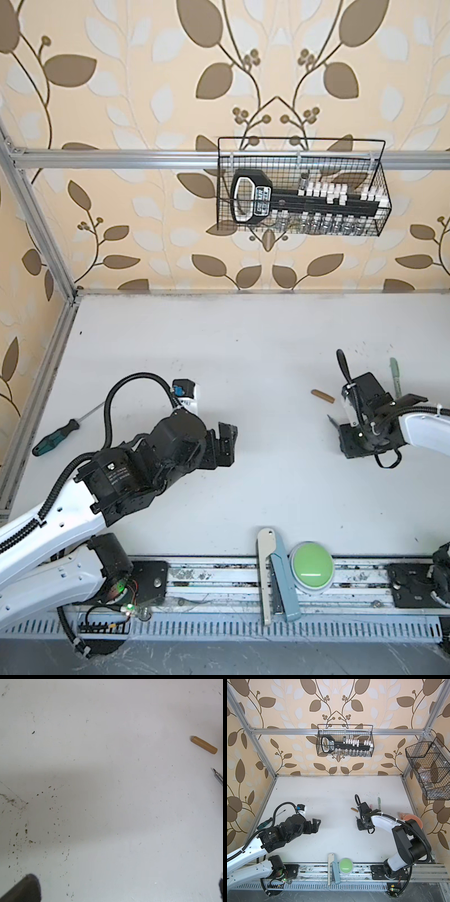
What's the as-the-crow-flies distance from the brown pen cap at pixel (204, 745) to the white table at pixel (96, 729)?
[A] 218 millimeters
[B] 946 millimeters
[C] 454 millimeters
A
Which is nearer to us in this shot, the spot at (101, 867) or the white table at pixel (96, 729)?
[A] the white table at pixel (96, 729)
[B] the spot at (101, 867)
B
What's the range from the camera to the brown pen cap at pixel (204, 745)?
[A] 354 millimeters
[B] 580 millimeters
A
please estimate depth for the spot at (156, 730)
[A] 161 millimeters
[B] 346 millimeters
[C] 75 millimeters
[D] 744 millimeters
B
